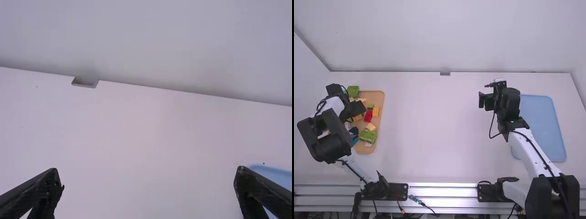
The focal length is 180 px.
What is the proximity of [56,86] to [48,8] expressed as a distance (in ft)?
0.559

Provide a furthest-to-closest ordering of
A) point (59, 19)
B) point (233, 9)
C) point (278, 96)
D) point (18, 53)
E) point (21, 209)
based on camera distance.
point (18, 53) → point (278, 96) → point (59, 19) → point (233, 9) → point (21, 209)

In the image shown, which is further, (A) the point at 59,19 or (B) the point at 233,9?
(A) the point at 59,19

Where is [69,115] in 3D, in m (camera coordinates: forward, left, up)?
(0.388, 0.167, -0.008)

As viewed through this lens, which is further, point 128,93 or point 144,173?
point 128,93

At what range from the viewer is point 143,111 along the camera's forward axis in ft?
1.312

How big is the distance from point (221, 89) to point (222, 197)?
0.257 meters

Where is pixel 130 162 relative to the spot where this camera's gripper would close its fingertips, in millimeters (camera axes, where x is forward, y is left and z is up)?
(232, 30, -58)

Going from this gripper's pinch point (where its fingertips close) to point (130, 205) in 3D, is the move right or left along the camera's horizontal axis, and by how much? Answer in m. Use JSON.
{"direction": "left", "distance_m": 0.026}

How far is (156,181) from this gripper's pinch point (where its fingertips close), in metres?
0.230

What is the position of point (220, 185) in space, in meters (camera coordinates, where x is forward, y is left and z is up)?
(0.305, -0.127, -0.127)

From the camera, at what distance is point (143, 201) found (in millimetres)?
288

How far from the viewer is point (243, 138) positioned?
1.192 ft

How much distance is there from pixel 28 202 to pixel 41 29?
17.50 inches

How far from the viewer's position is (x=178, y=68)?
42.2 cm

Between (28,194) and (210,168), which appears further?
(210,168)

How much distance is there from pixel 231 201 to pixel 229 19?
315 millimetres

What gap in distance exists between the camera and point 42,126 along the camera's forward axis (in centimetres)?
36.8

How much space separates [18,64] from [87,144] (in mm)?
347

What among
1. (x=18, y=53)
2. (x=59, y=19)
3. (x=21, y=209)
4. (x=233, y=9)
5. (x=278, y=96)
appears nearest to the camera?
(x=21, y=209)

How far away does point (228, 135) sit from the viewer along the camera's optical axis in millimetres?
368

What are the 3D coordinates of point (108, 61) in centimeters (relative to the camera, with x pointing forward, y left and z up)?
(44.3, 9.6, 12.3)

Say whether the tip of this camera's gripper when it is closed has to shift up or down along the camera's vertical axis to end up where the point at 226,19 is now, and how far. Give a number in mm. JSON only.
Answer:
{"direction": "up", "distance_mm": 201}

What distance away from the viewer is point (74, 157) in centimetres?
32.9

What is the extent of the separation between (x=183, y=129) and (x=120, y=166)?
0.147 meters

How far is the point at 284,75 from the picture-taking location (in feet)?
1.245

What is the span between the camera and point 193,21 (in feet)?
1.099
